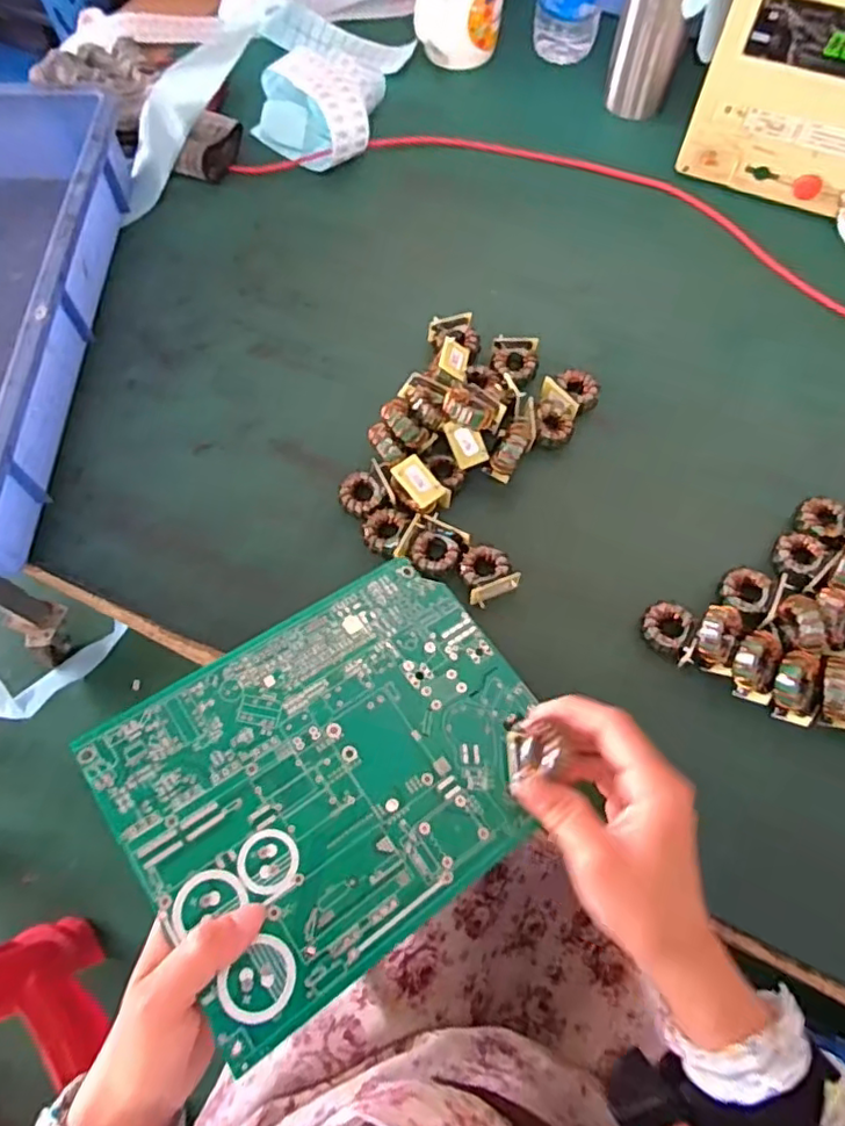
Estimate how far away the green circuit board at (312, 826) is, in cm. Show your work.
Endpoints: (158, 912), (532, 695)
True size ≈ 23.6 cm
Apparent size = sqrt((532 - 158)^2 + (912 - 695)^2) = 432 px
Focal length ≈ 670 px
Distance = focal length * true size / apparent size = 670 * 23.6 / 432 = 36.6 cm
